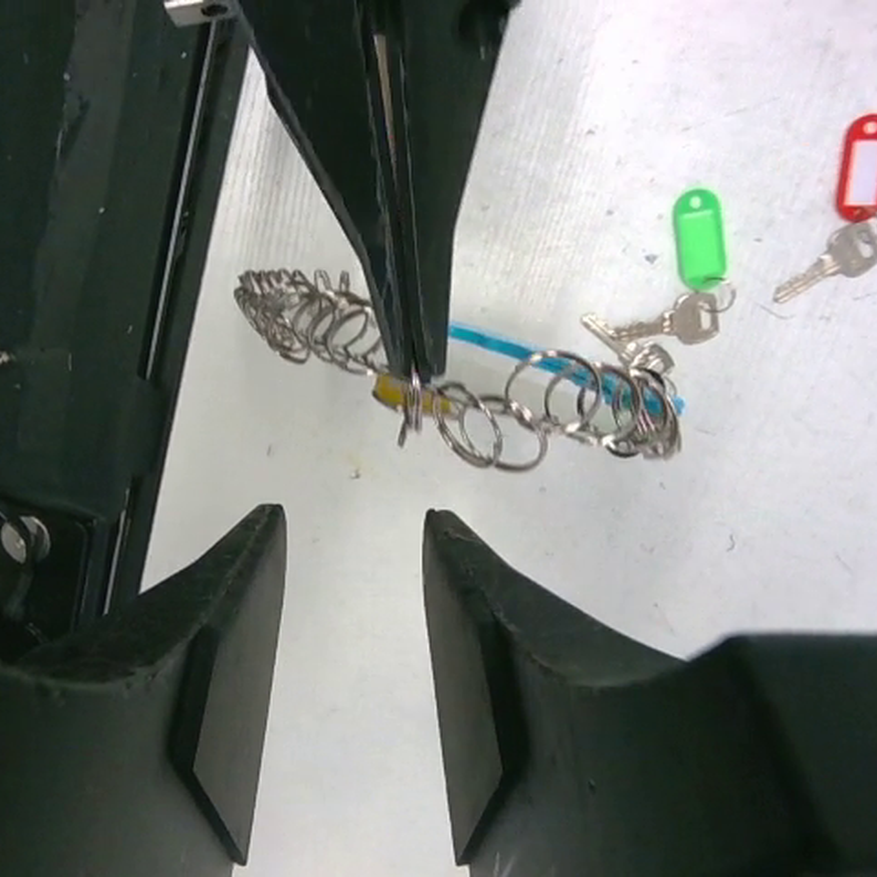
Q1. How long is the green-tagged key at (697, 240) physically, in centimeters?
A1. Around 5.1 centimeters.

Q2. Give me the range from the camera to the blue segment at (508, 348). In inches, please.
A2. Around 14.9 inches.

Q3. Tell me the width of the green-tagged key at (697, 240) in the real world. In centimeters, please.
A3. Around 2.5 centimeters.

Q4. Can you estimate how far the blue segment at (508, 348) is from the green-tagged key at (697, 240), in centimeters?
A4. Around 10.6 centimeters.

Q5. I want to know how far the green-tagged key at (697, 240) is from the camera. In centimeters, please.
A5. Around 35.5 centimeters.

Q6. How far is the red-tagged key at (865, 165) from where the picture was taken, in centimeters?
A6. Around 34.2 centimeters.

